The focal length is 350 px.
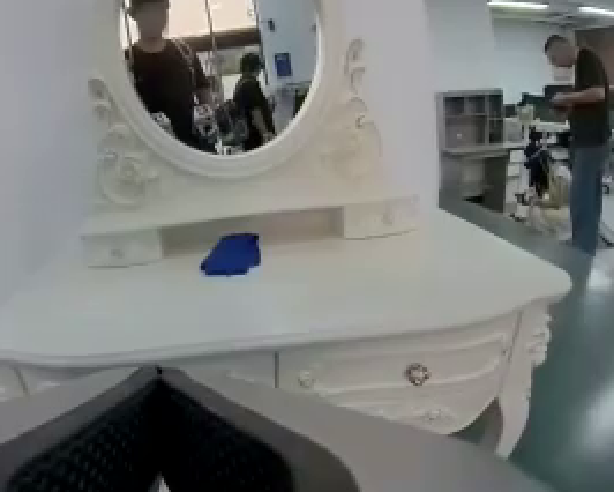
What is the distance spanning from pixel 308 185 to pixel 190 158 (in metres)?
0.26

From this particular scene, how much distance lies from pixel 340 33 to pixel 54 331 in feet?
2.55

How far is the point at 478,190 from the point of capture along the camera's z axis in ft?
11.41

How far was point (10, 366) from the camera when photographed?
0.38m

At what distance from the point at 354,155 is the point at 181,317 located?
0.50m

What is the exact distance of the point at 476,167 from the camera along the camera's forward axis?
3393 mm

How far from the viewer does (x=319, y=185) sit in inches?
30.71

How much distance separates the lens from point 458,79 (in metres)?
3.53

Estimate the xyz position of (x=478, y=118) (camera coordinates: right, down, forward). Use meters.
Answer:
(1.703, -1.126, 3.343)

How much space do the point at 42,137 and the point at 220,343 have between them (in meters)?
0.62

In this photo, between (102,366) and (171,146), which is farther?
(171,146)

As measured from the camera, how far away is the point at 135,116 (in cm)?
62.2

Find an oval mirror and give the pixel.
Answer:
(218,33)

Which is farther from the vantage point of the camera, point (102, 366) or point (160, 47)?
point (160, 47)

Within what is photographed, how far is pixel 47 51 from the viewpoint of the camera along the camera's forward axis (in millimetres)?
538

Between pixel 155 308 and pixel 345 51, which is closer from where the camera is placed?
pixel 155 308

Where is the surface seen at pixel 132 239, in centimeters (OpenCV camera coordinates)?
(-33.1, -0.6, 61.9)

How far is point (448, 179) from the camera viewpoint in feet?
10.99
